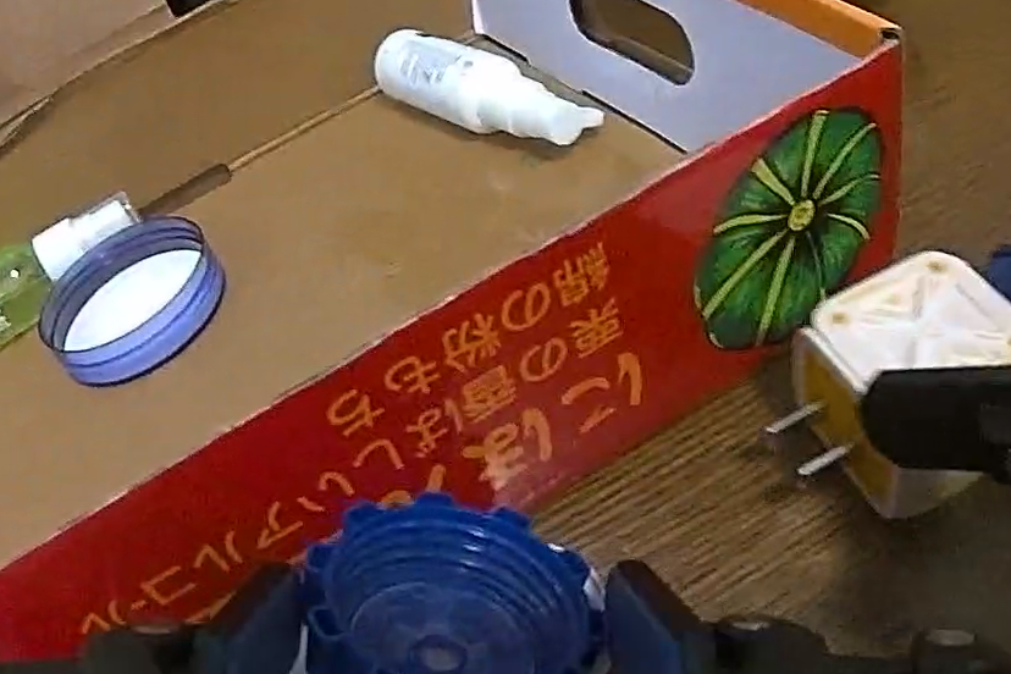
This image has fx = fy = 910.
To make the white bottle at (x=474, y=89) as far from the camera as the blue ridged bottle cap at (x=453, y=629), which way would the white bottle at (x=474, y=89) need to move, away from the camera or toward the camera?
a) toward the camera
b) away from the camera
a
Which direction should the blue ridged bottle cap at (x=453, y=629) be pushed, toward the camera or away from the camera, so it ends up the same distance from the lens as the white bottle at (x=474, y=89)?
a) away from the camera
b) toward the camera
a
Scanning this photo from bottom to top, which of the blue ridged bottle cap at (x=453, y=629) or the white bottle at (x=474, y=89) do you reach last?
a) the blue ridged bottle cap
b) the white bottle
b
